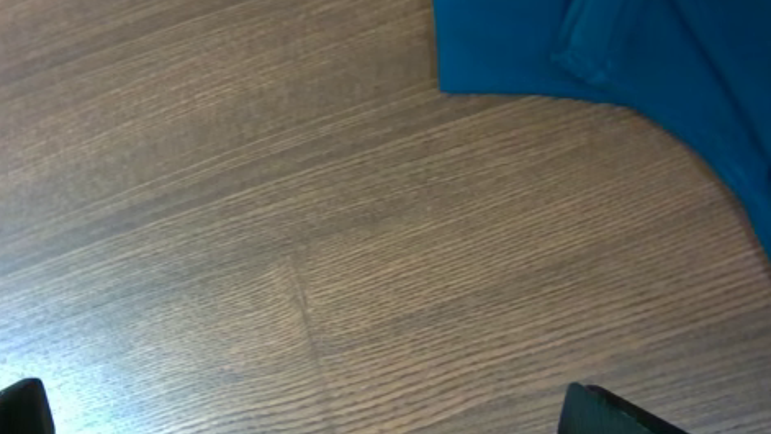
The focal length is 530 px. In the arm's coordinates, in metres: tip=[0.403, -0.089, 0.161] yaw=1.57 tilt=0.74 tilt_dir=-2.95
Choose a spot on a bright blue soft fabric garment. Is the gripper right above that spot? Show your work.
Bright blue soft fabric garment: at (667, 17)
Spot straight below the gripper: (377, 389)
Gap right in the image ~ 0.153 m
Gap up in the image ~ 0.183 m
Image right, in the arm's axes = (cos(yaw), sin(yaw)) = (cos(1.57), sin(1.57)) = (0.001, 1.000)
Image up, in the arm's axes = (-sin(yaw), cos(yaw)) = (-1.000, 0.001)
Move = gap right * image right + gap up * image up = 0.153 * (0.001, 1.000) + 0.183 * (-1.000, 0.001) = (-0.183, 0.153) m
Target = tip + move = (0.403, -0.089) + (-0.183, 0.153) = (0.220, 0.064) m
Length of the move = sqrt((-0.183)**2 + 0.153**2) = 0.239 m
Lined up (within 0.02 m)? 0.239 >= 0.02, so no
